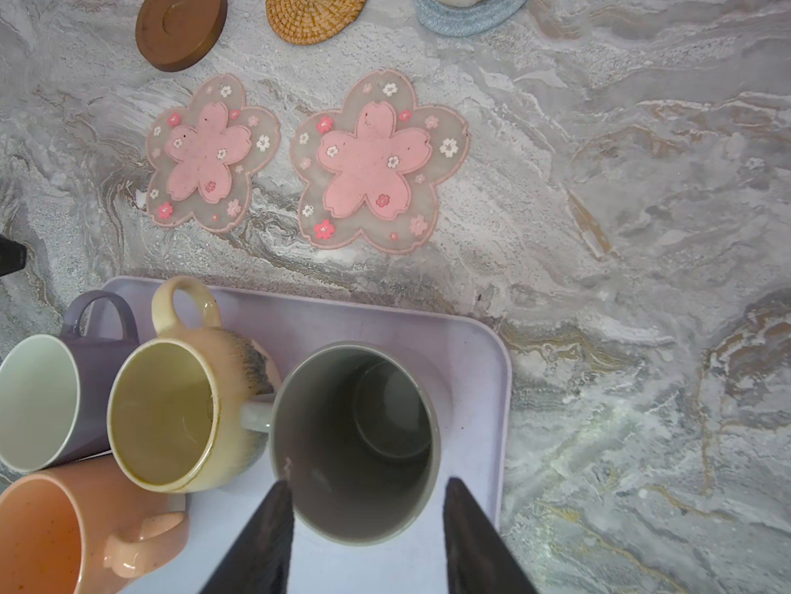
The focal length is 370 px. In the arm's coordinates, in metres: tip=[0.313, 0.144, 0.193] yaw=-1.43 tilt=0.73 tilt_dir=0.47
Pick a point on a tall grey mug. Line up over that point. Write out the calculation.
Tall grey mug: pixel (351, 441)
Going straight down, the gripper lands at: (431, 420)
Gap right in the image ≈ -0.052 m
Gap up in the image ≈ -0.012 m
Image right, in the arm's axes = (cos(yaw), sin(yaw)) = (cos(-1.43), sin(-1.43)) = (0.140, -0.990)
Image up, in the arm's axes = (-sin(yaw), cos(yaw)) = (0.990, 0.140)
Move = gap right * image right + gap up * image up = -0.052 * (0.140, -0.990) + (-0.012) * (0.990, 0.140) = (-0.019, 0.050) m
Target = tip + move = (0.313, 0.144) + (-0.019, 0.050) = (0.294, 0.194) m
Distance to move = sqrt((-0.019)^2 + 0.050^2) = 0.053 m
Already lined up (within 0.02 m)? 0.053 >= 0.02, so no
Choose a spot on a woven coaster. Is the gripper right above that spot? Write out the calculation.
Woven coaster: pixel (318, 4)
Going straight down, the gripper lands at: (431, 420)
Gap right in the image ≈ -0.090 m
Gap up in the image ≈ 0.350 m
Image right, in the arm's axes = (cos(yaw), sin(yaw)) = (cos(-1.43), sin(-1.43)) = (0.140, -0.990)
Image up, in the arm's axes = (-sin(yaw), cos(yaw)) = (0.990, 0.140)
Move = gap right * image right + gap up * image up = -0.090 * (0.140, -0.990) + 0.350 * (0.990, 0.140) = (0.334, 0.138) m
Target = tip + move = (0.313, 0.144) + (0.334, 0.138) = (0.647, 0.282) m
Distance to move = sqrt(0.334^2 + 0.138^2) = 0.361 m
Lined up (within 0.02 m)? 0.361 >= 0.02, so no
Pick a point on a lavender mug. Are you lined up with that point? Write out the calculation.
Lavender mug: pixel (38, 402)
Going straight down, the gripper lands at: (431, 420)
Gap right in the image ≈ -0.285 m
Gap up in the image ≈ 0.011 m
Image right, in the arm's axes = (cos(yaw), sin(yaw)) = (cos(-1.43), sin(-1.43)) = (0.140, -0.990)
Image up, in the arm's axes = (-sin(yaw), cos(yaw)) = (0.990, 0.140)
Move = gap right * image right + gap up * image up = -0.285 * (0.140, -0.990) + 0.011 * (0.990, 0.140) = (-0.029, 0.284) m
Target = tip + move = (0.313, 0.144) + (-0.029, 0.284) = (0.284, 0.428) m
Distance to move = sqrt((-0.029)^2 + 0.284^2) = 0.285 m
Lined up (within 0.02 m)? 0.285 >= 0.02, so no
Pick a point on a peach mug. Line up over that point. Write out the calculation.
Peach mug: pixel (33, 544)
Going straight down, the gripper lands at: (431, 420)
Gap right in the image ≈ -0.257 m
Gap up in the image ≈ -0.074 m
Image right, in the arm's axes = (cos(yaw), sin(yaw)) = (cos(-1.43), sin(-1.43)) = (0.140, -0.990)
Image up, in the arm's axes = (-sin(yaw), cos(yaw)) = (0.990, 0.140)
Move = gap right * image right + gap up * image up = -0.257 * (0.140, -0.990) + (-0.074) * (0.990, 0.140) = (-0.109, 0.244) m
Target = tip + move = (0.313, 0.144) + (-0.109, 0.244) = (0.204, 0.388) m
Distance to move = sqrt((-0.109)^2 + 0.244^2) = 0.267 m
Already lined up (within 0.02 m)? 0.267 >= 0.02, so no
